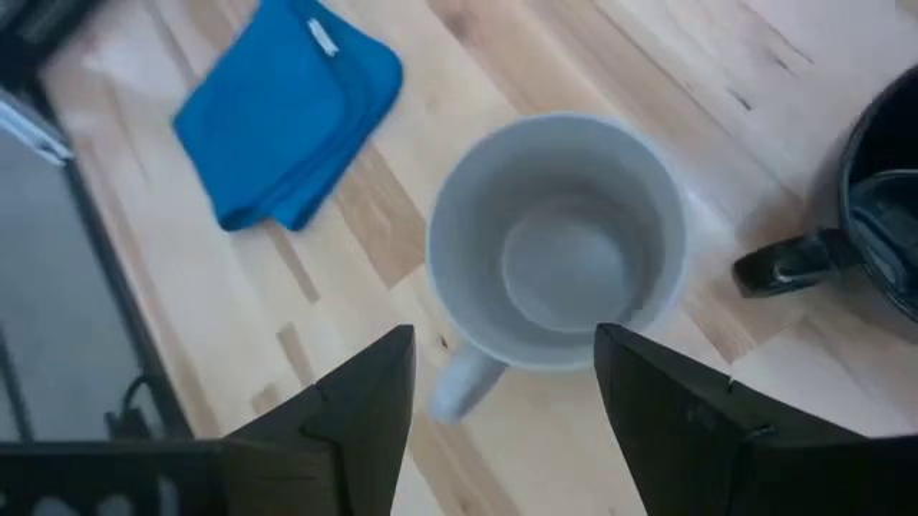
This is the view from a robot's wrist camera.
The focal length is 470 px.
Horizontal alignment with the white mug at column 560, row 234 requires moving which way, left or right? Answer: From the hand's current position, the white mug at column 560, row 234 is to the right.
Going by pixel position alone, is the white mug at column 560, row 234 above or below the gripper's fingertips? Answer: The white mug at column 560, row 234 appears above the gripper's fingertips in the image.
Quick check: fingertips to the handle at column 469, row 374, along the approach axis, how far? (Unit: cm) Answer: Moving straight along its axis, the tool tip reaches the level of the handle at column 469, row 374 after 6.4 cm.
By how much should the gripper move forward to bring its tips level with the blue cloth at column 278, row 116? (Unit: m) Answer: Looking down the gripper's axis, the fingertips are behind the blue cloth at column 278, row 116 by 0.255 m.
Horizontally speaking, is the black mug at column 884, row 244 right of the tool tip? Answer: Yes
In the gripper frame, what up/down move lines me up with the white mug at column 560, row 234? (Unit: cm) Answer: For the arm to point straight at the white mug at column 560, row 234, its up/down shift in the gripper's own frame is 2.5 cm down.
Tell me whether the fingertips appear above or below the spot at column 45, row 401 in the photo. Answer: In the photo, the fingertips are above the spot at column 45, row 401.
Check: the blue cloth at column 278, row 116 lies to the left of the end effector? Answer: Yes
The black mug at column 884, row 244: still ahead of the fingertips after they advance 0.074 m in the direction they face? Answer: Yes
